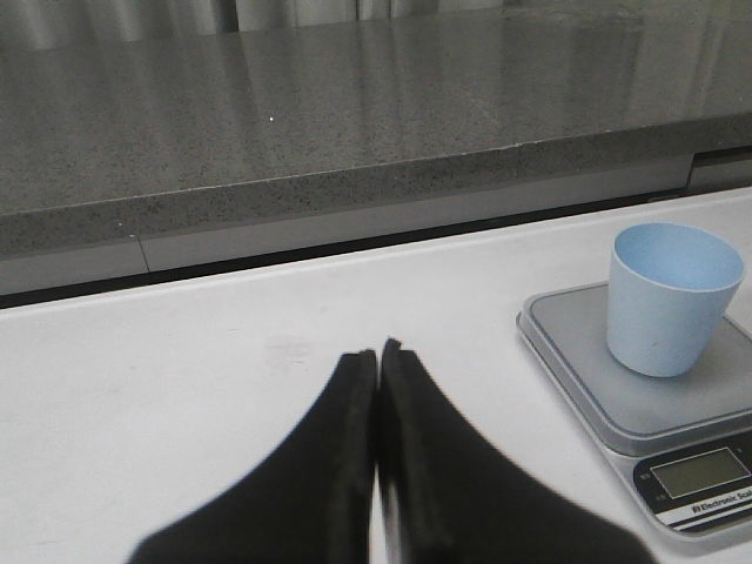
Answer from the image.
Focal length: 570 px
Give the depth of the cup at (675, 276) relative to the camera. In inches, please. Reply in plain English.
The range from the camera to the cup at (675, 276) is 15.5 in.
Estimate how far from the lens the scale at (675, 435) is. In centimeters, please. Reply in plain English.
From the viewpoint of this photo, the scale at (675, 435) is 34.9 cm away.
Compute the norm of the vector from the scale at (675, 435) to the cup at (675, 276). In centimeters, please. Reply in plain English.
The direct distance between the scale at (675, 435) and the cup at (675, 276) works out to 10.6 cm.
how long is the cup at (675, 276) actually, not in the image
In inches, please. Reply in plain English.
The estimated length of the cup at (675, 276) is 4.0 in.
